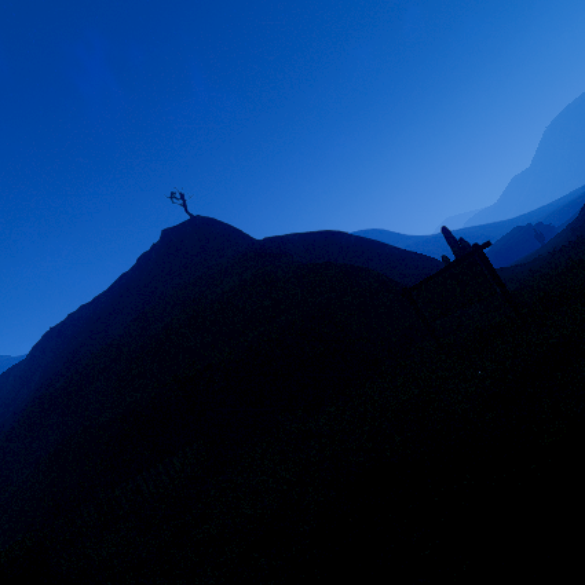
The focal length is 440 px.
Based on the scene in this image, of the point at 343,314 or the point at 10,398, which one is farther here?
the point at 10,398

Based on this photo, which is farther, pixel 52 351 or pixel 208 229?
pixel 52 351

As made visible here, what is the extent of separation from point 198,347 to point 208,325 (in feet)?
4.02

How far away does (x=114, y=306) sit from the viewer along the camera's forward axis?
41690 mm

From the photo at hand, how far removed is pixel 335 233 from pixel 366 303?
2287cm

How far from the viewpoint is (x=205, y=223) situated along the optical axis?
44512mm

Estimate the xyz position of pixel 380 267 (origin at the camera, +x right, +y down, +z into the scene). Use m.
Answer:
(7.29, -1.99, 39.15)

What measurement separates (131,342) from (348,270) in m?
15.7

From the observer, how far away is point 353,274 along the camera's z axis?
2129 centimetres

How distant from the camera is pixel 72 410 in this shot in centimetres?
2468

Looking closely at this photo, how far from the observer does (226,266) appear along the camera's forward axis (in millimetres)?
31824

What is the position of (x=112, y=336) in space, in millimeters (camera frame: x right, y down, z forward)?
(-14730, 3537, 34244)

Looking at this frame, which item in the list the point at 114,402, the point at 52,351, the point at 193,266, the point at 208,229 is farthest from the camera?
the point at 52,351

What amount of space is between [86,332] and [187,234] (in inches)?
555

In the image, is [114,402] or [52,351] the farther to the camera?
[52,351]

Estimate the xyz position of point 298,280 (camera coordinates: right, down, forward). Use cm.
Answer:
(19, -58, 2233)

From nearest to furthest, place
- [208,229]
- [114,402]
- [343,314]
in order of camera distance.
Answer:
[343,314] < [114,402] < [208,229]

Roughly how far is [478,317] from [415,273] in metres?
20.5

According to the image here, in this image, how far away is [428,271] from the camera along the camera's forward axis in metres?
37.9

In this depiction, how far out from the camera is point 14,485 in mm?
20073

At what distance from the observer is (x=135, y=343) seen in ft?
91.0

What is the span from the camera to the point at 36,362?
49.5 meters

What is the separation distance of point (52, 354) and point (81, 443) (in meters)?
35.5
